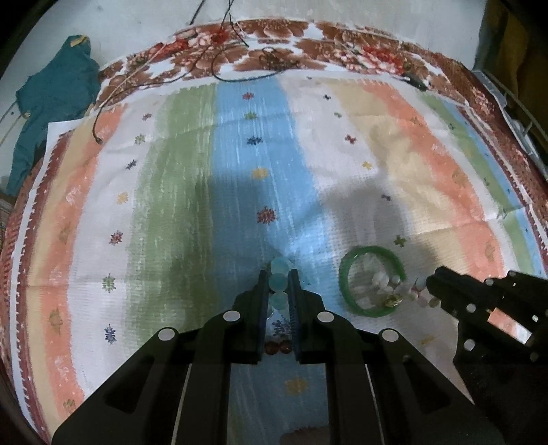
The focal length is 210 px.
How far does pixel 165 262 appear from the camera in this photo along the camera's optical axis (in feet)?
0.627

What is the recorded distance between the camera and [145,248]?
0.196 meters

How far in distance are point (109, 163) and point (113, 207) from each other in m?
0.103

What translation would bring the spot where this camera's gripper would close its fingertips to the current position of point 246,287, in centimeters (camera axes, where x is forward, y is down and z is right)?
(5.4, 2.1, -2.8)

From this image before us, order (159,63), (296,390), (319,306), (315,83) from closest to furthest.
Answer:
(319,306) < (296,390) < (315,83) < (159,63)

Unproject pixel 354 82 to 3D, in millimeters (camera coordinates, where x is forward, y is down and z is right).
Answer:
(370, -323, 172)

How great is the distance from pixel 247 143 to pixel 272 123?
5.4 cm

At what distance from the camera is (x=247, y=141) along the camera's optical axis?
26.6 centimetres

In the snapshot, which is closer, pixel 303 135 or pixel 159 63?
pixel 303 135

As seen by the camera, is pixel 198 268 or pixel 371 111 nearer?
pixel 198 268

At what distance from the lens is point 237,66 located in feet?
1.269

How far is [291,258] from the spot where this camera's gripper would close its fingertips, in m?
0.069

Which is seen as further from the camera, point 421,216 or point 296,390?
point 421,216

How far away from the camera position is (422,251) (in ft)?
0.654

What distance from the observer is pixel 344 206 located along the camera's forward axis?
0.728 feet

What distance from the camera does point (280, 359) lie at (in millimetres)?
158

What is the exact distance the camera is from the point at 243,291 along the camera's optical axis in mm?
183

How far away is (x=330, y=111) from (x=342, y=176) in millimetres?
144

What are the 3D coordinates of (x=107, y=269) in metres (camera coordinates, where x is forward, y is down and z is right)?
(0.179, 0.050, -0.196)

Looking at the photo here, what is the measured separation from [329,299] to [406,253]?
10.2 centimetres

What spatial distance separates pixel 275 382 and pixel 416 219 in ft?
0.767

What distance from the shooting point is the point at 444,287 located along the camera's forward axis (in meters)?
0.108

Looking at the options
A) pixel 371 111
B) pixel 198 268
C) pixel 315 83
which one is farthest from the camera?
pixel 315 83

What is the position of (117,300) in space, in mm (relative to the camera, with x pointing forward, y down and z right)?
(165, 79, -171)

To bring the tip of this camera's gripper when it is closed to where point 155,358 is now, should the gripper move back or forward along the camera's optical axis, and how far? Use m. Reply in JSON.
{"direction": "back", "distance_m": 0.080}

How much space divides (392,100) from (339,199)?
12.74 inches

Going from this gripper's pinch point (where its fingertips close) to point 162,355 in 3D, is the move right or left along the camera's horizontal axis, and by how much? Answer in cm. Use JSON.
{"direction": "left", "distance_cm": 3.8}
